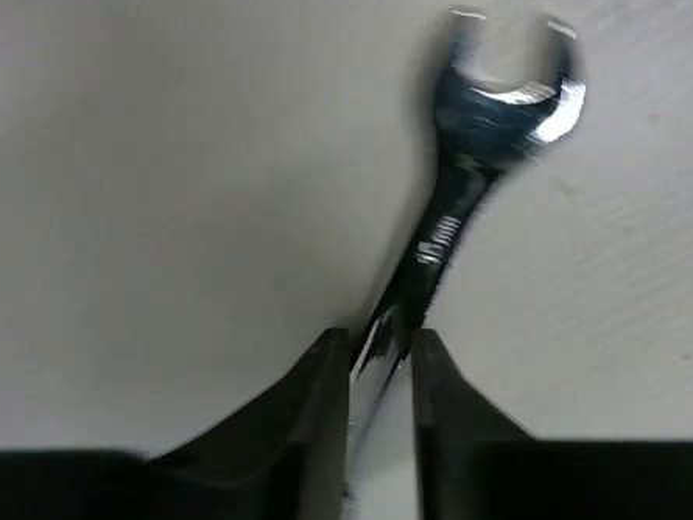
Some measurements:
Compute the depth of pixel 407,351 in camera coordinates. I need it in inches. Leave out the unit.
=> 6.0
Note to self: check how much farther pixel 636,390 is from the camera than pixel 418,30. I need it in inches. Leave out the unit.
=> 1.9
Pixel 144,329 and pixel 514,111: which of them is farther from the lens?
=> pixel 144,329
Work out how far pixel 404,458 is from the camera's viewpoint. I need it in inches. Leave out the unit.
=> 6.8
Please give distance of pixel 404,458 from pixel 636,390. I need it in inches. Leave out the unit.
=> 2.7
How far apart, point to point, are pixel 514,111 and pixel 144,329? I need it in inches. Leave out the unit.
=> 3.8
